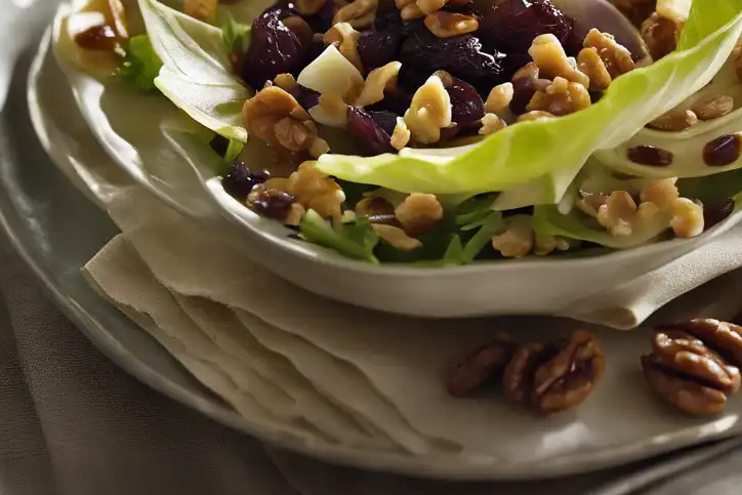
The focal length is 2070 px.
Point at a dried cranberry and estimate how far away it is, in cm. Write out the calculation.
Location: (448, 58)
Opposite edges: (399, 53), (503, 65)
Size in pixels = √((503 − 399)² + (65 − 53)²) = 105 px
Physical size ≈ 2.3 cm
Depth = focal length × physical size ÷ size in pixels = 2070 × 2.3 ÷ 105 = 45.3 cm
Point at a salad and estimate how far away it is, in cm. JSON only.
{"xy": [491, 5], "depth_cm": 47.7}
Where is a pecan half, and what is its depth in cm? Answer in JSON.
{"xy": [727, 342], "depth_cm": 42.8}
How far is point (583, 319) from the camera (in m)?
0.438
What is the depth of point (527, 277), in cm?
42.4
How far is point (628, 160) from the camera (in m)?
0.448
